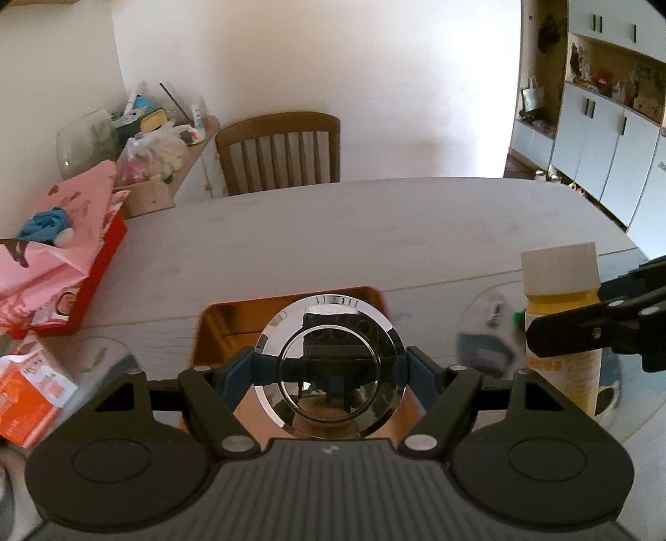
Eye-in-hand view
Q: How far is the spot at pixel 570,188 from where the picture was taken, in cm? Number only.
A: 59.7
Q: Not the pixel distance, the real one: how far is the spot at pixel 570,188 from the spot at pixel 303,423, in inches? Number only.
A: 32.8
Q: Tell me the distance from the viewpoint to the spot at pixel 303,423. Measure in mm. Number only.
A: 130
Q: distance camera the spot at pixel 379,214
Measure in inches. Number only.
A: 20.4
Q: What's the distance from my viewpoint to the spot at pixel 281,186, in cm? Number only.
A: 119.3
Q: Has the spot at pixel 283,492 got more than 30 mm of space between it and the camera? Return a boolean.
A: True
